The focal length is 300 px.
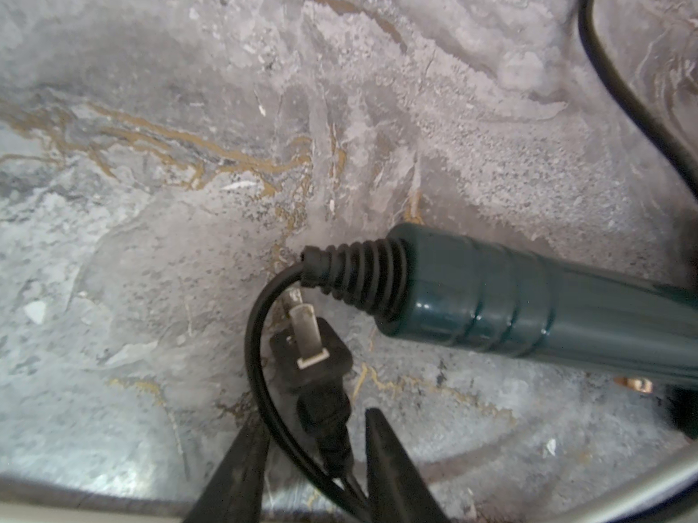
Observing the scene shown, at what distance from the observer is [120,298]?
0.275ft

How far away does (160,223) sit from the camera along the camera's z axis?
0.087 metres

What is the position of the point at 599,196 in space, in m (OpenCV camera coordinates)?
(0.114, -0.028, 0.150)

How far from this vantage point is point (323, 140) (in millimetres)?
104

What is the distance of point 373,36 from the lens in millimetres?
110

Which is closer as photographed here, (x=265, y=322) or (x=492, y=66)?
(x=265, y=322)

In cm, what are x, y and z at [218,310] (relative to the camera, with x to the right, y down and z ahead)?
(-4.3, 1.5, 9.4)

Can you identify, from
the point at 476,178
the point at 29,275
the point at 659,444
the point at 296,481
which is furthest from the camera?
the point at 659,444

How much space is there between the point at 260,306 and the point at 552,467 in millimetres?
146

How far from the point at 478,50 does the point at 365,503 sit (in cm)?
16.3

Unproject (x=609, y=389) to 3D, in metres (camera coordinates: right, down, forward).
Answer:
(0.120, 0.056, 0.154)

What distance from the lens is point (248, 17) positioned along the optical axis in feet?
0.311

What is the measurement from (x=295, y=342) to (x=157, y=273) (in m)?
0.048

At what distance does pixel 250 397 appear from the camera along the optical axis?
0.098m

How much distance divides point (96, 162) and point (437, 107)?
0.390 feet

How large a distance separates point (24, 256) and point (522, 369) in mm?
182

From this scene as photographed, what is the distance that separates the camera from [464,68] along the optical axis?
0.406 feet

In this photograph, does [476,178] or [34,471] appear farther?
[476,178]

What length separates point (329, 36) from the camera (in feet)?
0.342

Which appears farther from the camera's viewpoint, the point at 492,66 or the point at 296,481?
the point at 492,66

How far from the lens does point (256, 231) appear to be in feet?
0.320

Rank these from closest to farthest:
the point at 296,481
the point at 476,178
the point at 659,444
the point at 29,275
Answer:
the point at 29,275, the point at 296,481, the point at 476,178, the point at 659,444

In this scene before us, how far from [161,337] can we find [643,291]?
0.159m
